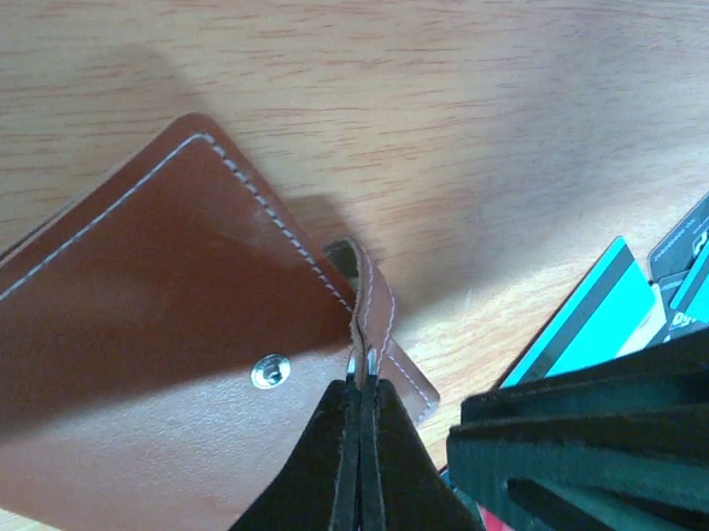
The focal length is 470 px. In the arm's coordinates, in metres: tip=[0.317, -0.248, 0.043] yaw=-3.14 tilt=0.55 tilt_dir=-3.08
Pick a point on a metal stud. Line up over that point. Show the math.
Metal stud: pixel (268, 371)
Where the gripper would land: (324, 362)
Error right in the picture ≈ -0.013 m
Error up in the picture ≈ 0.002 m
Picture right, in the arm's axes = (cos(yaw), sin(yaw)) = (cos(-3.14), sin(-3.14)) = (-1.000, -0.002)
Picture up, in the arm's axes = (-sin(yaw), cos(yaw)) = (0.002, -1.000)
Move = error right * picture right + error up * picture up = -0.013 * (-1.000, -0.002) + 0.002 * (0.002, -1.000) = (0.013, -0.002) m
Goal = tip + move = (0.317, -0.248) + (0.013, -0.002) = (0.330, -0.250) m
Distance to move = sqrt(0.013^2 + (-0.002)^2) = 0.013 m
Lined up before moving (within 0.02 m)? 0.013 < 0.02, so yes
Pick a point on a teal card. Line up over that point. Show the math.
Teal card: pixel (578, 314)
Where the gripper would land: (324, 362)
Error right in the picture ≈ 0.115 m
Error up in the picture ≈ -0.032 m, ignoring height (the point only appears above the landing spot because of the viewpoint)
Picture right, in the arm's axes = (cos(yaw), sin(yaw)) = (cos(-3.14), sin(-3.14)) = (-1.000, -0.002)
Picture up, in the arm's axes = (-sin(yaw), cos(yaw)) = (0.002, -1.000)
Move = error right * picture right + error up * picture up = 0.115 * (-1.000, -0.002) + (-0.032) * (0.002, -1.000) = (-0.115, 0.032) m
Goal = tip + move = (0.317, -0.248) + (-0.115, 0.032) = (0.202, -0.216) m
Distance to move = sqrt((-0.115)^2 + 0.032^2) = 0.119 m
Lined up before moving (within 0.02 m)? 0.119 >= 0.02, so no
